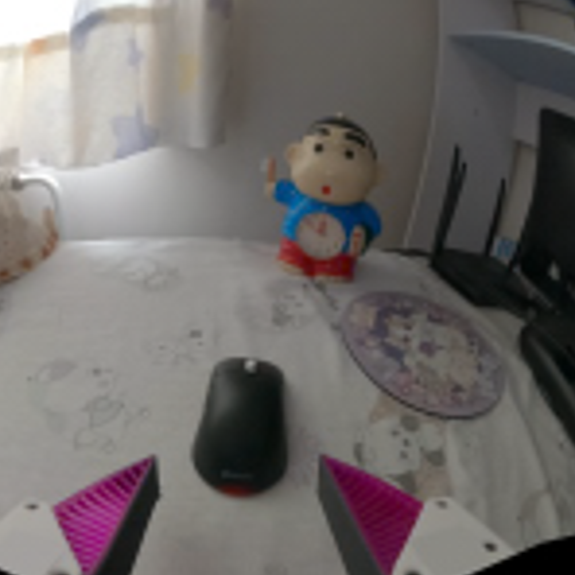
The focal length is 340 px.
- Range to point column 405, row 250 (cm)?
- 60.2 centimetres
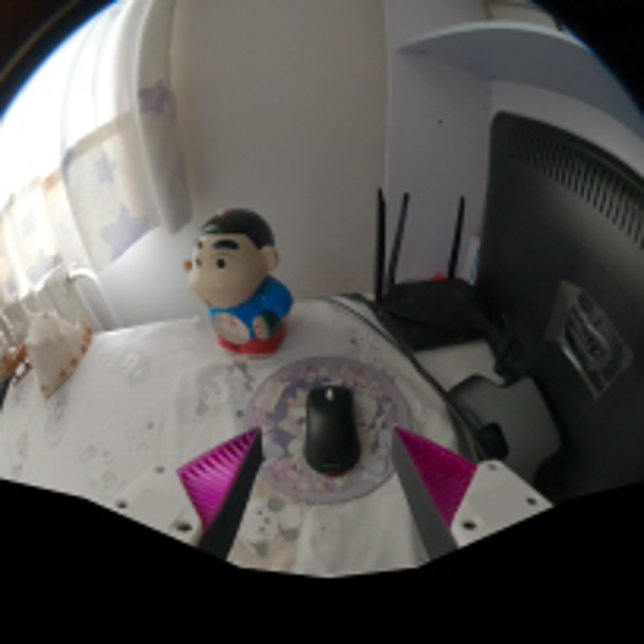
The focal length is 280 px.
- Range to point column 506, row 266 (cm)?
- 27.1 centimetres
